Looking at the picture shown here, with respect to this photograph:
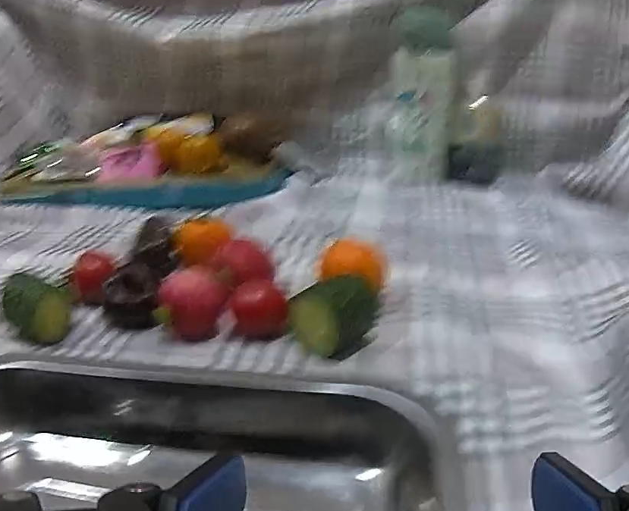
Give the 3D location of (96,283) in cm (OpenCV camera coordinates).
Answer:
(-13.8, 1.4, 34.0)

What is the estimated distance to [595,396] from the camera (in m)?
0.243

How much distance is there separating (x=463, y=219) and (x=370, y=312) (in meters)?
0.217

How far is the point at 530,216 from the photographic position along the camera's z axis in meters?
0.492

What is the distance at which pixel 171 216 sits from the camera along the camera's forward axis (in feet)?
1.626

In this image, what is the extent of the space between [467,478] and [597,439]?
0.059 metres

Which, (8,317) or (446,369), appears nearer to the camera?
(446,369)

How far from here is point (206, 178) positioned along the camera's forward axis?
1.642ft

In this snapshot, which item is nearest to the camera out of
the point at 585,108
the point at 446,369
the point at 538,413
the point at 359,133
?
the point at 538,413

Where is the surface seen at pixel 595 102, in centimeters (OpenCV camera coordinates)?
(29.3, -17.3, 54.1)

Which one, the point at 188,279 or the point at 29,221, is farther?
the point at 29,221

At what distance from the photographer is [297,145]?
0.606 meters

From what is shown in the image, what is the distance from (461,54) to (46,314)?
48.7 centimetres

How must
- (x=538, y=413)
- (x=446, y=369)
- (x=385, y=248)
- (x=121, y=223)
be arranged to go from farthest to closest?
(x=121, y=223), (x=385, y=248), (x=446, y=369), (x=538, y=413)

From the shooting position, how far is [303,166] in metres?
0.566

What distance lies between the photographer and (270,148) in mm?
554

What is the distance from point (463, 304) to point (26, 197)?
427 millimetres

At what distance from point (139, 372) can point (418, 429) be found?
13.2cm

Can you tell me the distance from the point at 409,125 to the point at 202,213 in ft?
0.757

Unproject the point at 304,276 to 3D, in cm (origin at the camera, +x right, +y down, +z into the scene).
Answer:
(-0.7, 1.4, 37.6)

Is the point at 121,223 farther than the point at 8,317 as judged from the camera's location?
Yes

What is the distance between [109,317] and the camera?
321mm

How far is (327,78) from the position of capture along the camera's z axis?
2.153 ft
